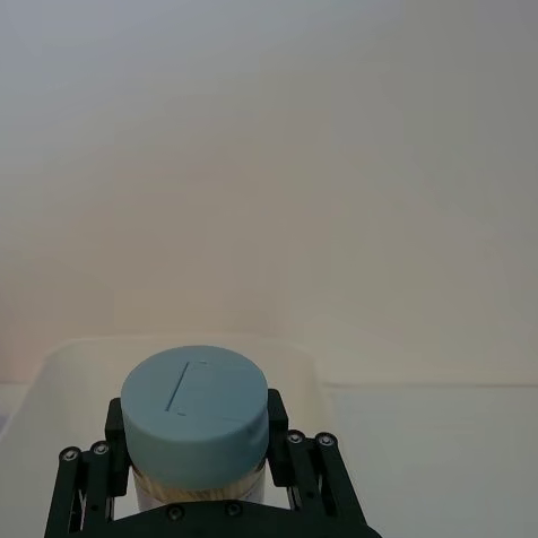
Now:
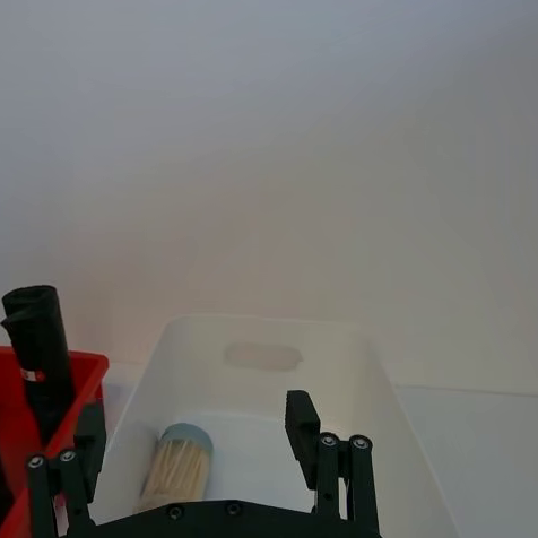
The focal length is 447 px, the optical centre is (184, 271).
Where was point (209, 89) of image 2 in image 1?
[78, 34]
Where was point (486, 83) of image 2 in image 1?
[450, 4]
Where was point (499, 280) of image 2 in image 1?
[467, 264]
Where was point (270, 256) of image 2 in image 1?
[187, 250]
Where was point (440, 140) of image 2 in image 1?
[391, 89]
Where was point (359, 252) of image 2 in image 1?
[297, 239]
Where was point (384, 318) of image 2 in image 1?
[332, 315]
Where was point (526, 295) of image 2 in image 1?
[498, 279]
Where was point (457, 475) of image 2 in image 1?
[420, 513]
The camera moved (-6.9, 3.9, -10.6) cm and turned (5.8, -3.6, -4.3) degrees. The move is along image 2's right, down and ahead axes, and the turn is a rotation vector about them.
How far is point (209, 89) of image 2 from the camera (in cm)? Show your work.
In image 1: (78, 34)
Lens distortion: small
Without the rotation = (78, 34) rotated by (-5.8, 3.6, 4.3) degrees = (127, 86)
Shift in x = 127 − 209 = -82 px
Pixels from centre = 127 − 184 = -57 px
Depth = (focal length × move right − pixels from centre × move ahead) ÷ shift = (447 × (-6.9) − (-57) × (-10.6)) ÷ (-82) = (-3084.3 − 604.2) ÷ (-82) = -3688.5 ÷ (-82) = 45.0 cm
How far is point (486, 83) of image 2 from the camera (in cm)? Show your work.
In image 1: (450, 4)
Lens distortion: small
Without the rotation = (450, 4) rotated by (-5.8, 3.6, 4.3) degrees = (492, 74)
Shift in y = 74 − 83 = -9 px, too small to triangulate
Estimated depth ≈ 39.9 cm
